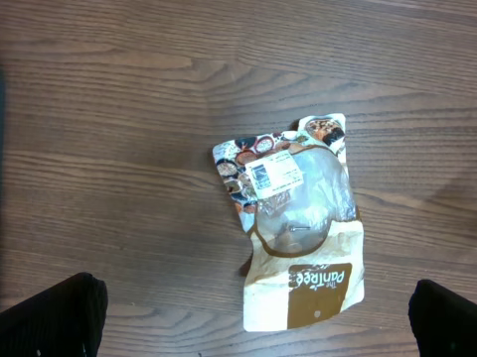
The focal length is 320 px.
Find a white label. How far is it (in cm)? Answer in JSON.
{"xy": [275, 174], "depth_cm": 31.7}
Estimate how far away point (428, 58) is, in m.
0.37
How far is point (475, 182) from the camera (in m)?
0.38
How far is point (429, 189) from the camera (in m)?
0.38
